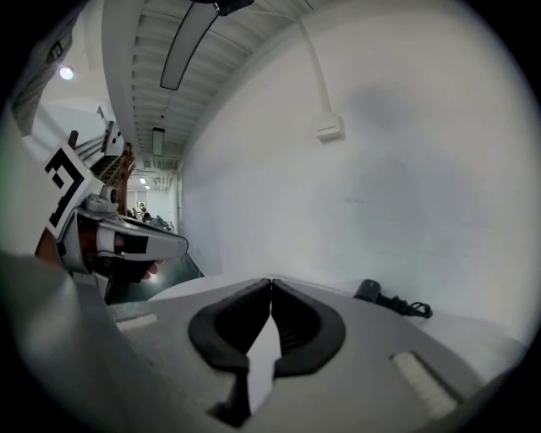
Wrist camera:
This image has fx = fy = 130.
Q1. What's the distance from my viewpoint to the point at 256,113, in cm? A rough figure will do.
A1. Depth: 65 centimetres.

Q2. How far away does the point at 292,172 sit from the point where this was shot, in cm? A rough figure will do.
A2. 51 centimetres.

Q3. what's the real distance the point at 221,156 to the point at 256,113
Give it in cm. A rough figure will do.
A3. It's about 47 centimetres.

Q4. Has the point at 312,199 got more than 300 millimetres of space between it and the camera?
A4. yes

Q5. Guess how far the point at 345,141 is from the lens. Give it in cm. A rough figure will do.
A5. I'd say 36 centimetres.

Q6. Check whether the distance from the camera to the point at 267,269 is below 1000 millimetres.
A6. yes

